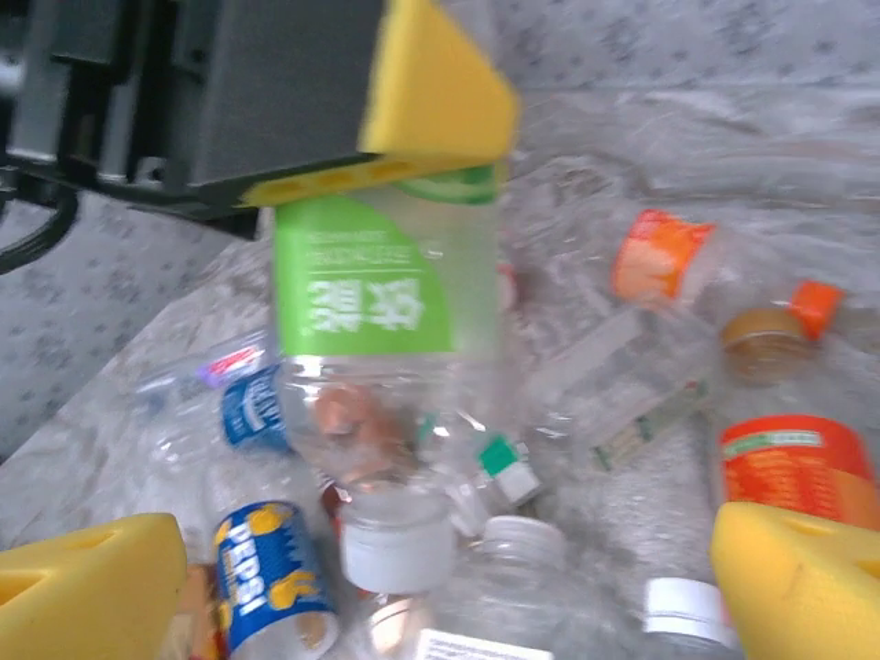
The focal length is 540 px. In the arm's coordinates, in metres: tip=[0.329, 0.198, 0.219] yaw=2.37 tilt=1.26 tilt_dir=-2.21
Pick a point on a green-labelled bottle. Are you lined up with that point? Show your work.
Green-labelled bottle: at (371, 296)
Spot straight below the gripper: below the picture
Gap right in the picture ≈ -0.012 m
Gap up in the picture ≈ 0.054 m
Picture right, in the arm's axes = (cos(yaw), sin(yaw)) = (cos(2.37), sin(2.37)) = (-0.717, 0.697)
Picture up, in the arm's axes = (-sin(yaw), cos(yaw)) = (-0.697, -0.717)
Move = gap right × picture right + gap up × picture up = -0.012 × (-0.717, 0.697) + 0.054 × (-0.697, -0.717) = (-0.029, -0.047) m
Goal = tip + move = (0.329, 0.198) + (-0.029, -0.047) = (0.300, 0.151) m
Length of the move = √((-0.029)² + (-0.047)²) = 0.055 m
Lined up (within 0.02 m)? 0.055 ≥ 0.02, so no
